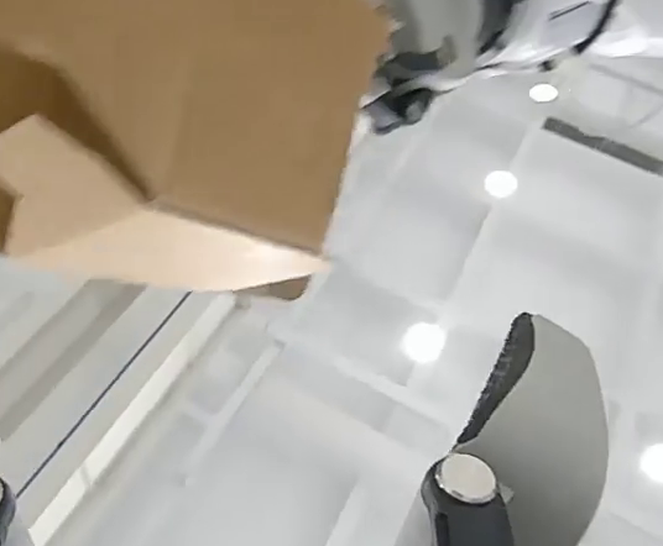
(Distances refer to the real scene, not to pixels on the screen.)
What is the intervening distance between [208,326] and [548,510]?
3.62 m

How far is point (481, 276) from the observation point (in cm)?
397.0

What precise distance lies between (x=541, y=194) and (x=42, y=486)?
3.66 metres

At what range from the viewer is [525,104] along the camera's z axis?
486.9cm

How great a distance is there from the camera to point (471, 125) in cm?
473.6

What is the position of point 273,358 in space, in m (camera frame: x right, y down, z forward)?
(-0.396, 0.544, 3.668)

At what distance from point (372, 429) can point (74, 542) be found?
1.78 metres

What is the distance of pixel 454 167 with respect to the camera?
4.50 m

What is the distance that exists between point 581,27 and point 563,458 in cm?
30.3

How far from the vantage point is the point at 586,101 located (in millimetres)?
4907

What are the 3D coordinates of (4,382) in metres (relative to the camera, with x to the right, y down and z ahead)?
(-1.823, 0.604, 3.068)

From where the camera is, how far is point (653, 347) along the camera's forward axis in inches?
148.36

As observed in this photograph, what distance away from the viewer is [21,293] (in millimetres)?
3307

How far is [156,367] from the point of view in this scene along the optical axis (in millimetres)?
3313

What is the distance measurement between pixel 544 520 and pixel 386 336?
3.63 metres

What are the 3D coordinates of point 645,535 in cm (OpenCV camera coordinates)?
(154.9, 132.4, 309.3)

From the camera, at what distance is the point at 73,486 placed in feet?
9.87

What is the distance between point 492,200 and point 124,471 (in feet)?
9.76
